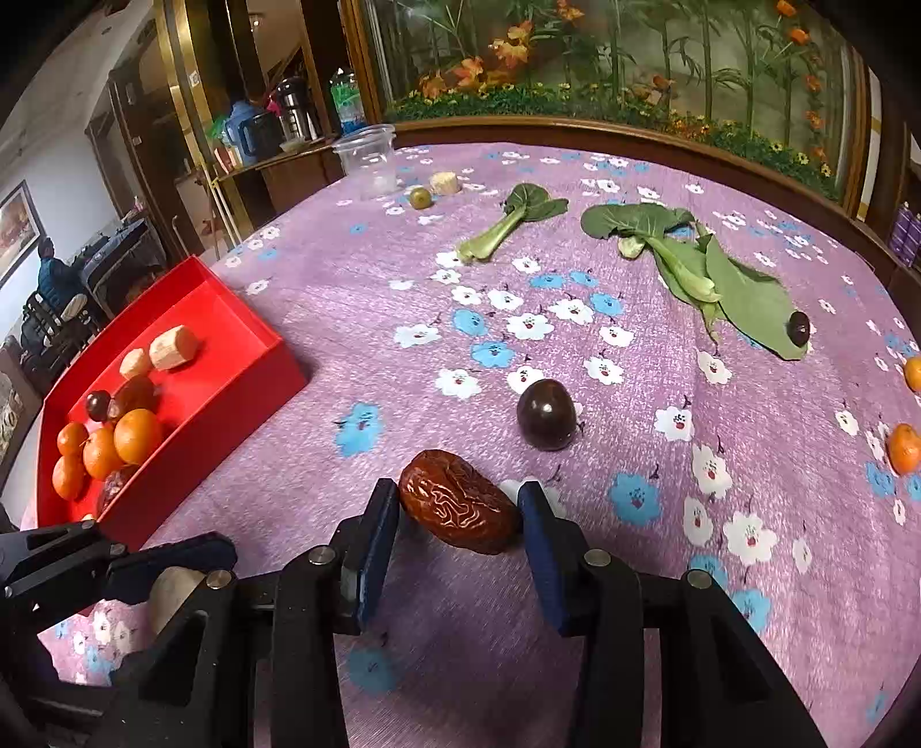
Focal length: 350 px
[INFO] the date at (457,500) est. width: 1 inch
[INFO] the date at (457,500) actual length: 2 inches
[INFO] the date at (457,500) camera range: 4 inches
